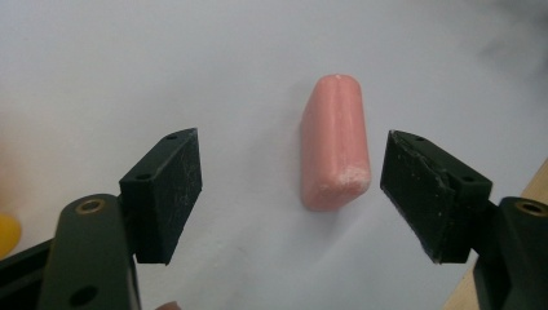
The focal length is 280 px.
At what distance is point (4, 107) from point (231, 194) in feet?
0.561

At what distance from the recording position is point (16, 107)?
19.6 cm

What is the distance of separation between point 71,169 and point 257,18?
19.4 centimetres

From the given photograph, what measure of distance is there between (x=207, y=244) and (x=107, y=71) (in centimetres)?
15.5

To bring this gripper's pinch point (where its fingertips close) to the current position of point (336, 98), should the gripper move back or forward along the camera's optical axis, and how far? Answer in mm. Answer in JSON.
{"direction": "forward", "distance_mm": 57}

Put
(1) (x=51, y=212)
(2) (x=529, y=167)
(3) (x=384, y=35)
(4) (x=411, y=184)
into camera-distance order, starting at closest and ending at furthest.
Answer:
(4) (x=411, y=184) < (1) (x=51, y=212) < (2) (x=529, y=167) < (3) (x=384, y=35)

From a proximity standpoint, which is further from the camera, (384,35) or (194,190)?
(384,35)

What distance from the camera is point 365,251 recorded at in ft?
0.596

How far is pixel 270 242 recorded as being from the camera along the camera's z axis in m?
0.177

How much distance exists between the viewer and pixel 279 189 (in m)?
0.193

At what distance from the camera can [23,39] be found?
0.719ft

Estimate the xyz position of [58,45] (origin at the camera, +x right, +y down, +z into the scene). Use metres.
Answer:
(-0.171, -0.087, 0.221)

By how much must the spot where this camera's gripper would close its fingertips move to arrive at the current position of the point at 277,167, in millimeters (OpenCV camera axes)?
(-3, 13, 91)

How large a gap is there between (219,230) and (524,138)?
260 millimetres

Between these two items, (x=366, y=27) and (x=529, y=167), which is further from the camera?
(x=366, y=27)

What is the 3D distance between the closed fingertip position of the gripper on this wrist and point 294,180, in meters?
0.092

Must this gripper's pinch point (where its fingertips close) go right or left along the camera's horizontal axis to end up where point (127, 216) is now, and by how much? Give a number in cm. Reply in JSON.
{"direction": "left", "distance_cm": 4.4}

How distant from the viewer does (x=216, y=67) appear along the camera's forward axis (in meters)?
0.230

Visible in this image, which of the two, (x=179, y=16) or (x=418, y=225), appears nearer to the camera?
(x=418, y=225)

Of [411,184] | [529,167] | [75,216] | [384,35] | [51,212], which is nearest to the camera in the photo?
[75,216]

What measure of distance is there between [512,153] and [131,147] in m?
0.295

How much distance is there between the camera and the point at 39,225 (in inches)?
6.57

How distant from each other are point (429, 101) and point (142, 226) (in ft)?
0.802

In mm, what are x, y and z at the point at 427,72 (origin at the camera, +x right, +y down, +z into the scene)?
(139, -75, 253)

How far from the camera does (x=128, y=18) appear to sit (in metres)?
0.241

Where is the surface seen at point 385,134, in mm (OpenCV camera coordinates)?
(88, -16, 221)

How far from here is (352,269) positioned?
17.6 cm
